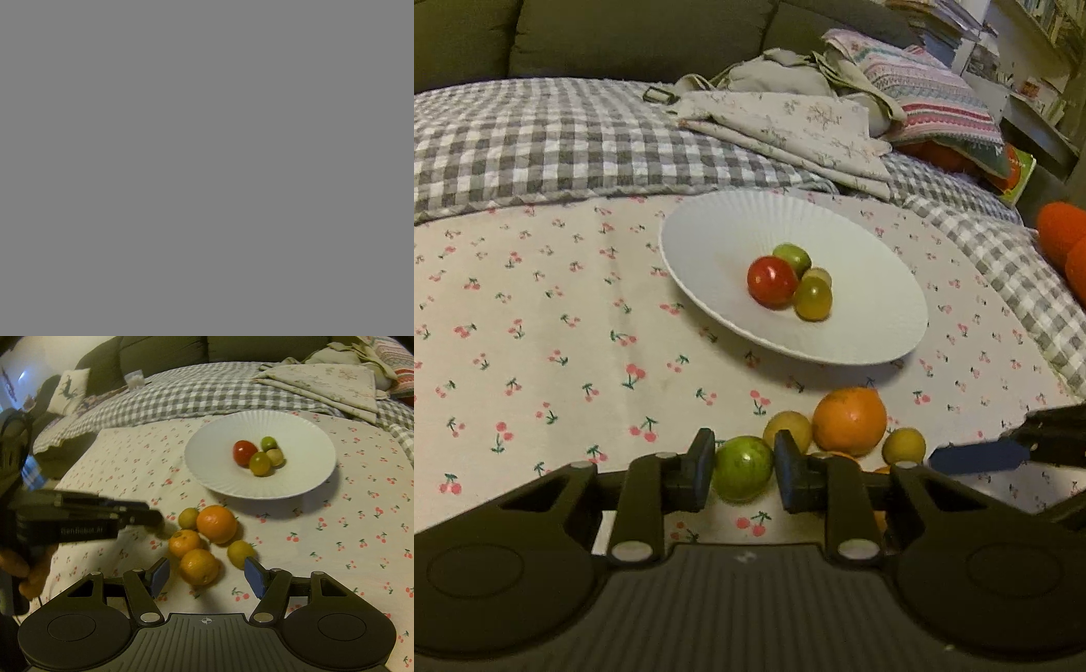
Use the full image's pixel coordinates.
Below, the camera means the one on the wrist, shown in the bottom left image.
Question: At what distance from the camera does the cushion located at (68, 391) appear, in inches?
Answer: 34.9 in

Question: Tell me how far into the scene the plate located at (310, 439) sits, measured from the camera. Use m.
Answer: 0.244 m

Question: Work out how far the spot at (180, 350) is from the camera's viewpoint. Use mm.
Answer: 704 mm

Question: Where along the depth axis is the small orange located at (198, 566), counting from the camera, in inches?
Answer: 6.6 in

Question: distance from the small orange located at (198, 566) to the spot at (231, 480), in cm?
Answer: 12.0 cm

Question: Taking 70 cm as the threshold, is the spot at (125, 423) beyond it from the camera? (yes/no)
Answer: no

